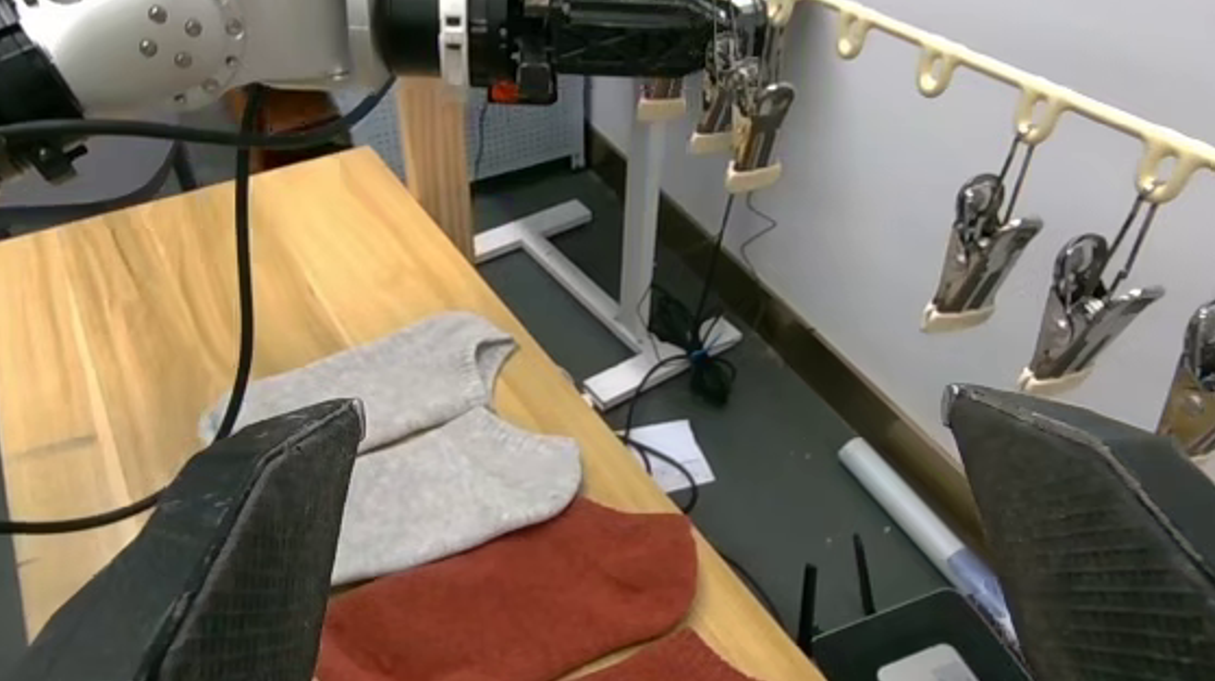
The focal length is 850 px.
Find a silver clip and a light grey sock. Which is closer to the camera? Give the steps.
Silver clip: at (1085, 316), depth ≈ 22.1 cm
Light grey sock: at (432, 497), depth ≈ 42.5 cm
Depths: 22.1 < 42.5
Closer to the camera: silver clip
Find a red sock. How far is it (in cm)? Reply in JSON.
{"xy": [445, 638], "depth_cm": 36.8}
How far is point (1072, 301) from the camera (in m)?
0.223
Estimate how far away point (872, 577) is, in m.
1.161
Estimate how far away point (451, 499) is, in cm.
42.4
